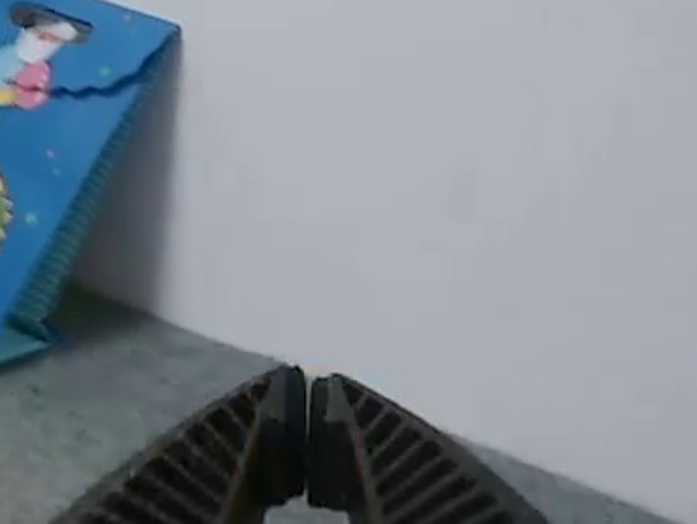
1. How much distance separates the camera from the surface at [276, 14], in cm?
54.0 centimeters
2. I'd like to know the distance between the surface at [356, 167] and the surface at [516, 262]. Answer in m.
0.118 meters
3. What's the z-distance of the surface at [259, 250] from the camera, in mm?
592 millimeters
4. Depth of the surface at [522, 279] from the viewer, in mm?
499 millimeters
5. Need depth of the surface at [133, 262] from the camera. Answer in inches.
25.8 inches
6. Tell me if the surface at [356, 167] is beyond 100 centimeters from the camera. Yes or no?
No
